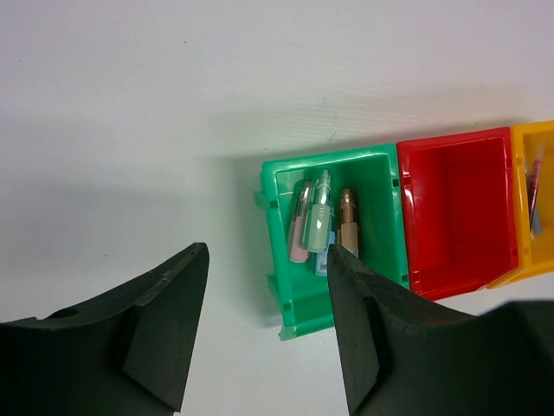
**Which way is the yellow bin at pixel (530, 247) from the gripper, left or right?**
right

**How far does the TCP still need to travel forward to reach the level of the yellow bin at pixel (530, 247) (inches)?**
3.8 inches

